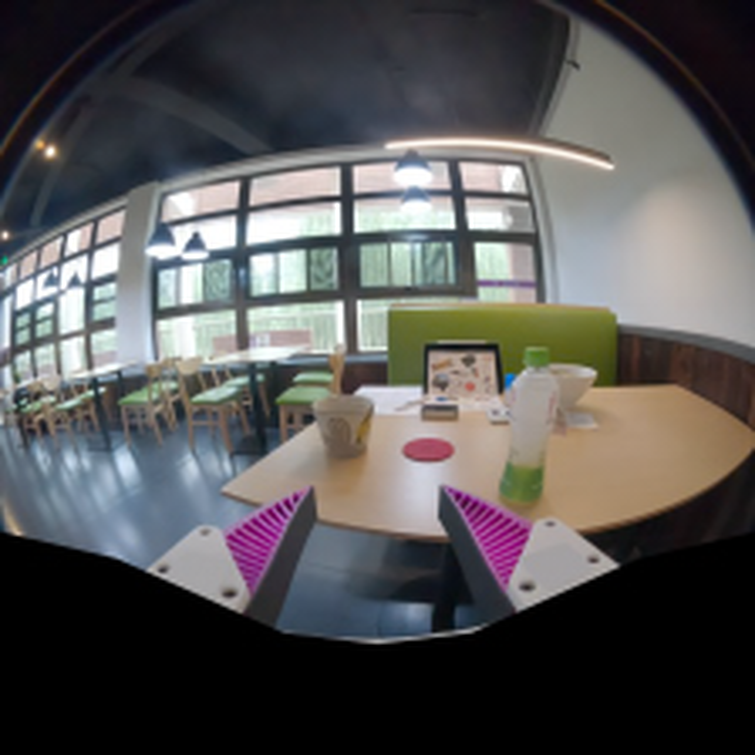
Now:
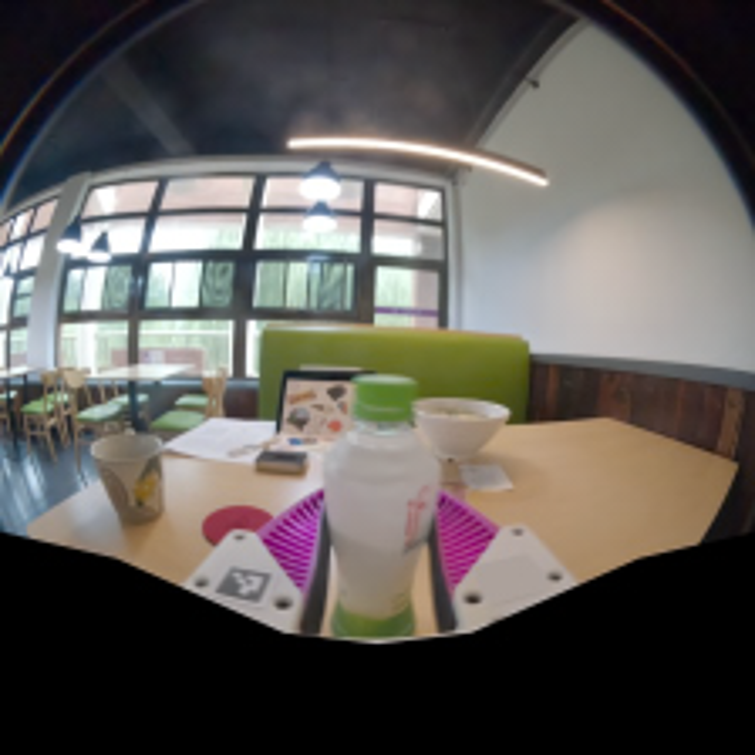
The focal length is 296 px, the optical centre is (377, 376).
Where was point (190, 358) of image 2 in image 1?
[297, 339]
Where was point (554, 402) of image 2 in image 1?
[637, 369]
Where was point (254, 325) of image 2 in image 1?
[361, 304]
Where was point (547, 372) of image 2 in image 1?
[631, 342]
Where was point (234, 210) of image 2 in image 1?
[325, 199]
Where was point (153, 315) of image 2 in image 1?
[259, 302]
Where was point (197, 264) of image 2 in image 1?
[299, 252]
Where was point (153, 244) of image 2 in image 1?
[249, 237]
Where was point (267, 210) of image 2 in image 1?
[359, 196]
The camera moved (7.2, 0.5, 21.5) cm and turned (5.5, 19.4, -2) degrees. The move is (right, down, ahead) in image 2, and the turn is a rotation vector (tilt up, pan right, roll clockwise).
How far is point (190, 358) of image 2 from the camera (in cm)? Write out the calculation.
Match in image 1: (297, 339)
Lens distortion: too large to triangulate
Estimated depth ≈ 273.9 cm
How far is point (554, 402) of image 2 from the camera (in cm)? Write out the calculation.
Match in image 1: (637, 369)
Lens distortion: too large to triangulate
Estimated depth ≈ 116.2 cm
